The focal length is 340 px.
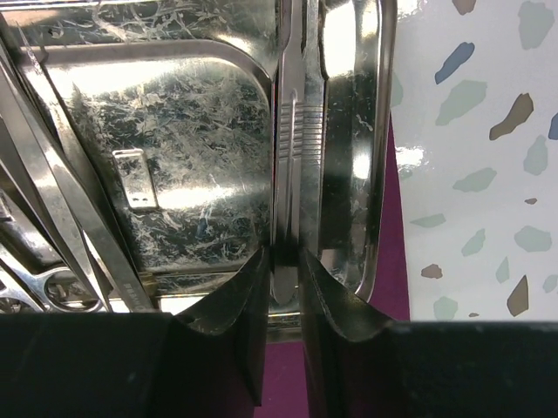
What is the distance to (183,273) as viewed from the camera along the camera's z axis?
0.153 meters

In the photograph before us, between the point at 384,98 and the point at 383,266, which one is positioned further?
the point at 383,266

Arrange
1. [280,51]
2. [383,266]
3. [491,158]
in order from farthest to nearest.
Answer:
[383,266] > [491,158] > [280,51]

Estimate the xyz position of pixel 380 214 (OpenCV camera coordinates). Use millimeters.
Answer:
(38, 0, 139)

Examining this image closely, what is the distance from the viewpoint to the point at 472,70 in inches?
4.83

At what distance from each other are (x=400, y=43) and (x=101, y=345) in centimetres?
12.5

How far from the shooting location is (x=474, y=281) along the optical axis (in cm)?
16.8

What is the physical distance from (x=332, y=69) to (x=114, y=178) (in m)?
0.091

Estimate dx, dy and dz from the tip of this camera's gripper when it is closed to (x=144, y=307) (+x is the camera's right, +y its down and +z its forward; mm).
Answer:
(-64, 25, 7)

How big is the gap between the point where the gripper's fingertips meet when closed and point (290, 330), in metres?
0.039

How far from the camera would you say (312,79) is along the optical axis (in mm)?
115

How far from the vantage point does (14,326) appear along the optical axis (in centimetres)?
3.3

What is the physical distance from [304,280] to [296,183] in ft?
0.128

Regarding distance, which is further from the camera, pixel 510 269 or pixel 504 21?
pixel 510 269

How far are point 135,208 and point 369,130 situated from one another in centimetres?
9.6

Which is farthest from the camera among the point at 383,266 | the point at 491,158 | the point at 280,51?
the point at 383,266

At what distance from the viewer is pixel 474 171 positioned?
5.55 inches

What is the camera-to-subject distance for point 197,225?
142mm

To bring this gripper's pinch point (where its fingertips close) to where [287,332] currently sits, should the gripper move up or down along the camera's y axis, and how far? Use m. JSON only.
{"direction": "down", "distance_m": 0.038}

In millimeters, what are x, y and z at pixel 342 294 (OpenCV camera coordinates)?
(15, 22, 92)

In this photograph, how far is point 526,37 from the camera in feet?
0.389

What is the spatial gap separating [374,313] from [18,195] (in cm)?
13.9

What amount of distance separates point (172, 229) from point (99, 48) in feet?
0.228

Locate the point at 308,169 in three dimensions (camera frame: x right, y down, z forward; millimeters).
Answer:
(8, -17, 128)

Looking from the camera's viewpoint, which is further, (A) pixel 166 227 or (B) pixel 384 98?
(A) pixel 166 227

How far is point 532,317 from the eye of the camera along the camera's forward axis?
0.596 feet

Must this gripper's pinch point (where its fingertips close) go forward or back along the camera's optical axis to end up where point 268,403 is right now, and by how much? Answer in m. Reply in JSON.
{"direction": "forward", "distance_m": 0.053}
